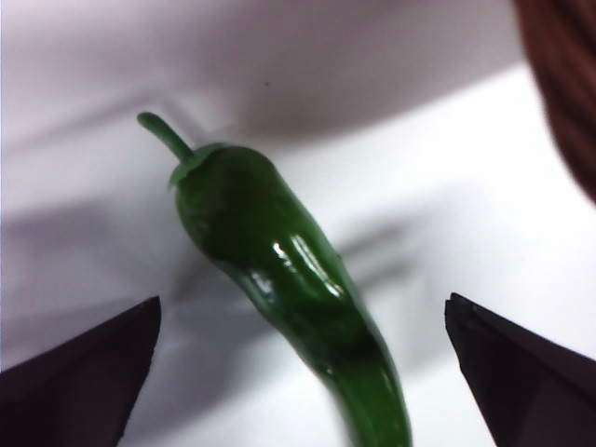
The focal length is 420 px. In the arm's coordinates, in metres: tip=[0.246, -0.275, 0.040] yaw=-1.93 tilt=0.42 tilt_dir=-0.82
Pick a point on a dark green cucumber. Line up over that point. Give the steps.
Dark green cucumber: at (278, 271)
Spot straight below the gripper: (304, 309)
Offset right in the image ≈ -0.011 m
Offset up in the image ≈ 0.014 m
Image right, in the arm's axes = (cos(yaw), sin(yaw)) = (cos(-1.93), sin(-1.93)) = (-0.352, -0.936)
Image up, in the arm's axes = (-sin(yaw), cos(yaw)) = (0.936, -0.352)
Move = offset right × image right + offset up × image up = -0.011 × (-0.352, -0.936) + 0.014 × (0.936, -0.352) = (0.017, 0.005) m
Goal = tip + move = (0.246, -0.275) + (0.017, 0.005) = (0.263, -0.270) m
Length of the move = √(0.017² + 0.005²) = 0.018 m
Lined up to begin with (within 0.02 m)? 0.018 < 0.02, so yes
